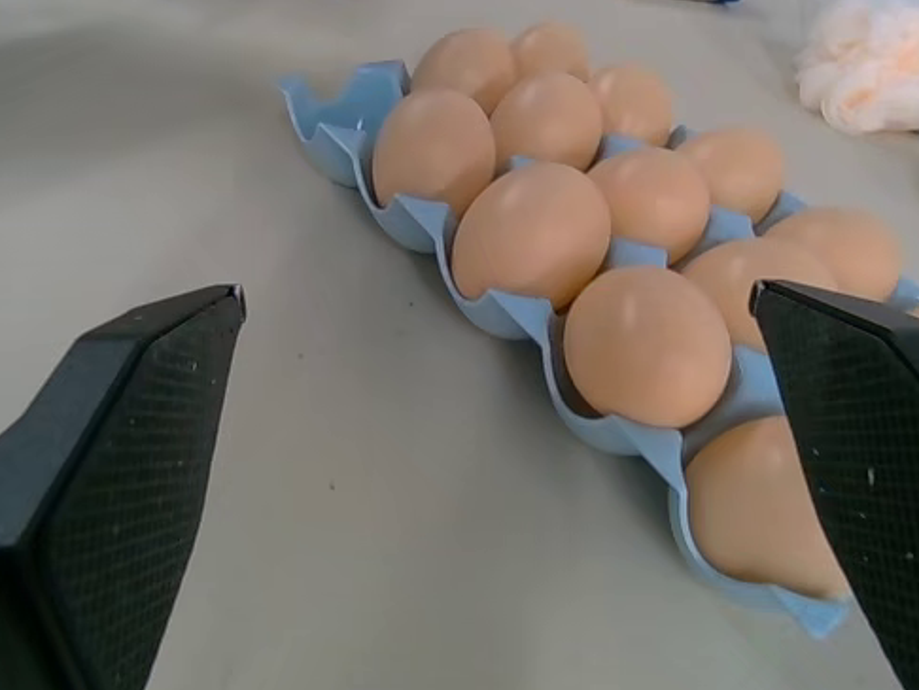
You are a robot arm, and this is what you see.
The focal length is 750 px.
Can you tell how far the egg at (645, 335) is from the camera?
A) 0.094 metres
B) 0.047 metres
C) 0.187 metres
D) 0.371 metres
C

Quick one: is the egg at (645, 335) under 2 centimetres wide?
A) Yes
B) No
B

